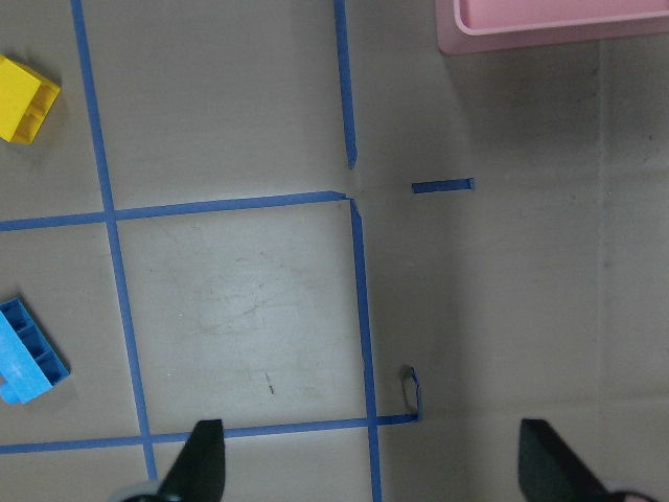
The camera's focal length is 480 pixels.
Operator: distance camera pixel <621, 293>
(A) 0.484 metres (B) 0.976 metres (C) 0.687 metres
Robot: A
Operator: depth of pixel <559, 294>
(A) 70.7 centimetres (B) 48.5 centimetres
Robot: B
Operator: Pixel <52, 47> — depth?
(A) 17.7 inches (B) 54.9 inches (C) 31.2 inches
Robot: A
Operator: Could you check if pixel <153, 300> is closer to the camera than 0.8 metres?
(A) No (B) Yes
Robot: B
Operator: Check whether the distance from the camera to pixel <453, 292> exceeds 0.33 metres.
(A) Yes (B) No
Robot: A
